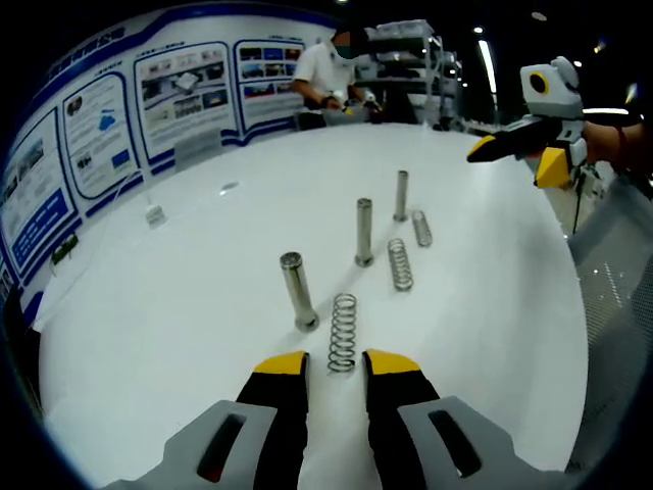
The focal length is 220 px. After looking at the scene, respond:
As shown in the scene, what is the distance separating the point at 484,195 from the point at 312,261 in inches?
12.47

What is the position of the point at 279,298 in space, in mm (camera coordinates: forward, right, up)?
(164, -42, -38)

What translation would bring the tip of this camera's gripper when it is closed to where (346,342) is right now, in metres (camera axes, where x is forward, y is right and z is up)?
(0.015, 0.006, -0.001)

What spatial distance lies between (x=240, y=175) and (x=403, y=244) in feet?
1.45

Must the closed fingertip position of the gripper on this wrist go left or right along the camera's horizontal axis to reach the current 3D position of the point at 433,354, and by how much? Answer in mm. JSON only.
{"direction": "right", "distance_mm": 60}

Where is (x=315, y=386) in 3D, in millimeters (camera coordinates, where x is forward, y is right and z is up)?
(107, -9, -79)

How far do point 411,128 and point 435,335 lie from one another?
1.44 metres

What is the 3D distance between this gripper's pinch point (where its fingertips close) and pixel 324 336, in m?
0.02

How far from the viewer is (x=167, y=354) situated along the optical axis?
0.12m

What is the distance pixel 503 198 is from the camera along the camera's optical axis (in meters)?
0.29

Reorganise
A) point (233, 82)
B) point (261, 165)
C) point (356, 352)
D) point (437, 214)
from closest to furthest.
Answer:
1. point (356, 352)
2. point (437, 214)
3. point (261, 165)
4. point (233, 82)

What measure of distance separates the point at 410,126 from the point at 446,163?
1141 millimetres

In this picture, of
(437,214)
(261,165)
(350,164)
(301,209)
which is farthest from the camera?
(261,165)

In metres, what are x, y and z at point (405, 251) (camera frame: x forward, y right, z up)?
(0.188, 0.067, -0.001)

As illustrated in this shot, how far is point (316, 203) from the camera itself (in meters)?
0.29

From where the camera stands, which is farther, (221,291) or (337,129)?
(337,129)

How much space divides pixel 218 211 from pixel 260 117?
2220 mm

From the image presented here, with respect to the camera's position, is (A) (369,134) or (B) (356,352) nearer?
(B) (356,352)

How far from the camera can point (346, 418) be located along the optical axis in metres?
0.09

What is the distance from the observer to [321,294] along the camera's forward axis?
165 mm

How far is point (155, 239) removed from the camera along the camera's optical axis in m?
0.27

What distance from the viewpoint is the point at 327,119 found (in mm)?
1312

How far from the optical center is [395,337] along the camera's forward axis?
0.425ft

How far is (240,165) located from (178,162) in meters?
1.23

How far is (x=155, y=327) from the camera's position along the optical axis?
0.453 feet

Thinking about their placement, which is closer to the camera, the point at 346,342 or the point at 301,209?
the point at 346,342

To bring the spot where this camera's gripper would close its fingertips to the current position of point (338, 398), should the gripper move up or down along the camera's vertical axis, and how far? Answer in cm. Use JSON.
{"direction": "down", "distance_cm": 2.4}
